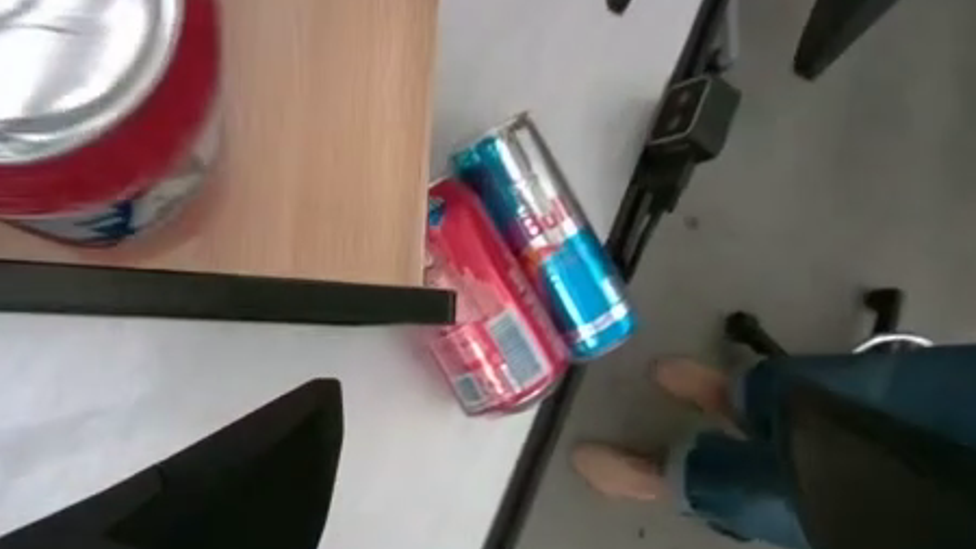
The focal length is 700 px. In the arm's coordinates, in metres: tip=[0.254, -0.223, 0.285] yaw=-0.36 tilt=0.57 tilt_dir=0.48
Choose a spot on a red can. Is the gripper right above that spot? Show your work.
Red can: pixel (5, 37)
Where the gripper would land: (299, 354)
Error right in the picture ≈ -0.079 m
Error up in the picture ≈ 0.055 m
Picture right, in the arm's axes = (cos(yaw), sin(yaw)) = (cos(-0.36), sin(-0.36)) = (0.936, -0.352)
Picture up, in the arm's axes = (-sin(yaw), cos(yaw)) = (0.352, 0.936)
Move = error right · picture right + error up · picture up = -0.079 · (0.936, -0.352) + 0.055 · (0.352, 0.936) = (-0.055, 0.079) m
Target = tip + move = (0.254, -0.223) + (-0.055, 0.079) = (0.199, -0.144) m
Length of the move = √((-0.055)² + 0.079²) = 0.096 m
Lined up (within 0.02 m)? 0.096 ≥ 0.02, so no
